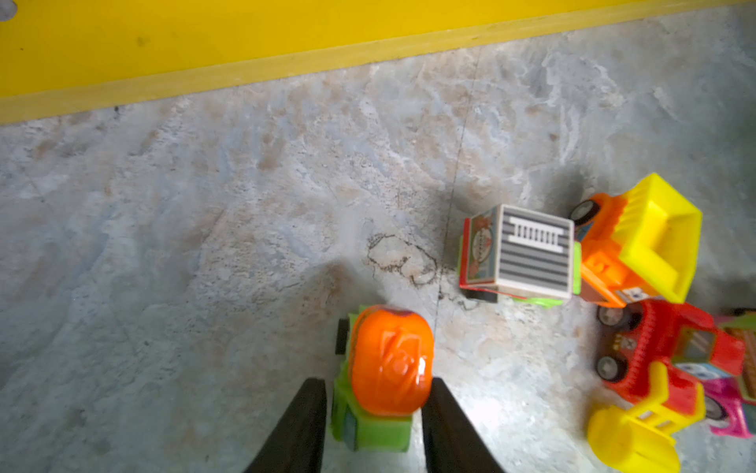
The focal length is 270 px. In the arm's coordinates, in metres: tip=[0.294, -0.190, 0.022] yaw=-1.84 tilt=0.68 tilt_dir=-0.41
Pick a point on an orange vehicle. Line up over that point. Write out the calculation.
Orange vehicle: at (639, 229)
Where the gripper would land: (373, 391)
Error right in the picture ≈ 0.098 m
Error up in the picture ≈ 0.054 m
Picture right, in the arm's axes = (cos(yaw), sin(yaw)) = (cos(-1.84), sin(-1.84)) = (-0.266, -0.964)
Picture up, in the arm's axes = (-sin(yaw), cos(yaw)) = (0.964, -0.266)
Move = error right × picture right + error up × picture up = 0.098 × (-0.266, -0.964) + 0.054 × (0.964, -0.266) = (0.026, -0.109) m
New position = tip + move = (0.294, -0.190) + (0.026, -0.109) = (0.320, -0.299) m
Length of the move = √(0.026² + (-0.109)²) = 0.112 m
Lined up to begin with (within 0.02 m)? 0.112 ≥ 0.02, so no
